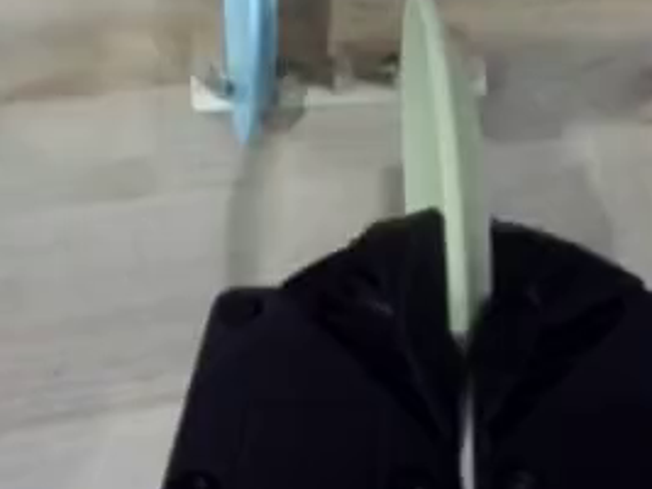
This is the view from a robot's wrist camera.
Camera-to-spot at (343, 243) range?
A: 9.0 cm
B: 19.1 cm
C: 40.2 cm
C
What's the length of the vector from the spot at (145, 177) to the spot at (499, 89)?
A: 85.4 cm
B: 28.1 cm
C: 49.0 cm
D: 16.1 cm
D
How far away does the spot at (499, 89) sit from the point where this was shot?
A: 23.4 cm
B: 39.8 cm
B
